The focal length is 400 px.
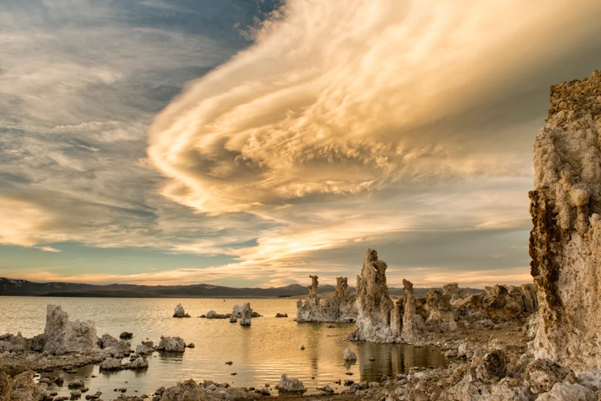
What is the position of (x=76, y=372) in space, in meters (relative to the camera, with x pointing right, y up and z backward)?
(-19.95, -15.32, -35.81)

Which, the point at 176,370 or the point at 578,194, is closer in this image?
the point at 578,194

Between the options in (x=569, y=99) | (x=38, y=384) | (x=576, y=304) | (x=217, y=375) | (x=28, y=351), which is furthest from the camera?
(x=28, y=351)

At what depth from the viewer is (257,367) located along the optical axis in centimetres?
3862

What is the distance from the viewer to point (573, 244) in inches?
722

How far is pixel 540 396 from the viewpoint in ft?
41.0

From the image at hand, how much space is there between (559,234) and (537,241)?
994 millimetres

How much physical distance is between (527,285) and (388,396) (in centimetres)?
5102

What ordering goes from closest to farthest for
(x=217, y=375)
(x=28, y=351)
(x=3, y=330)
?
(x=217, y=375), (x=28, y=351), (x=3, y=330)

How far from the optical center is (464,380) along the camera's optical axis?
17094 mm

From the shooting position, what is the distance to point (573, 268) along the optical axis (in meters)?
18.2

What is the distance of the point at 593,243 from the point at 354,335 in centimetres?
4786

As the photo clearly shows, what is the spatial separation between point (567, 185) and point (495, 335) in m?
33.6

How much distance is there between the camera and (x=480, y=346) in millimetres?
40375

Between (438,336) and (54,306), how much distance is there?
47394 mm

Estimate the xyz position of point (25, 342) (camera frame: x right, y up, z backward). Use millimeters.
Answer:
(-30864, -15942, -45125)

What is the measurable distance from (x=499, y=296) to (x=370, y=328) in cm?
1949

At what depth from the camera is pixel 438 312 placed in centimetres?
5700

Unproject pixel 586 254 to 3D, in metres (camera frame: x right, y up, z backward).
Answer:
(12.61, -2.38, -17.75)

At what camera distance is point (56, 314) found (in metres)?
46.5

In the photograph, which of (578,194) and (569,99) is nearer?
(578,194)

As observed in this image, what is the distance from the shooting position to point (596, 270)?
17109 millimetres
